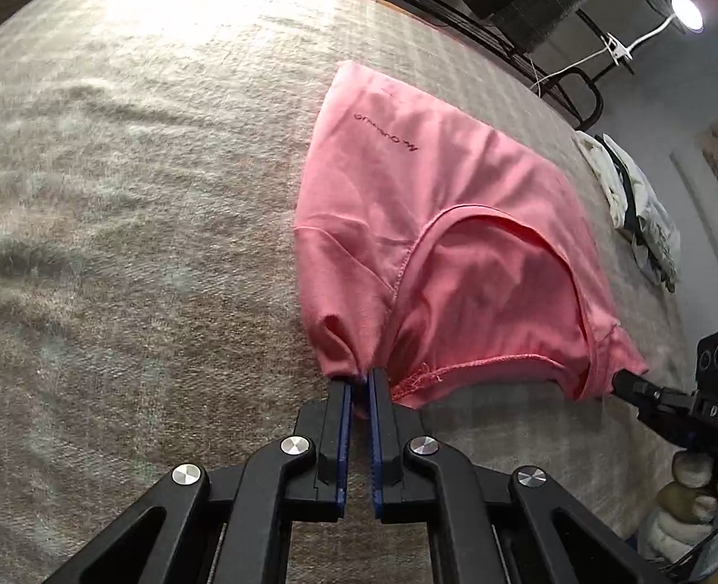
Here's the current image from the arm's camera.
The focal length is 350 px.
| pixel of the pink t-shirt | (446, 226) |
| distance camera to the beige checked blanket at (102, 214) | 12 cm |
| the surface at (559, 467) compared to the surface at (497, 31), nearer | The surface at (559, 467) |
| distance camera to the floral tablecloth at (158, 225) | Floral tablecloth not visible |
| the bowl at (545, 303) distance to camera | Not found |
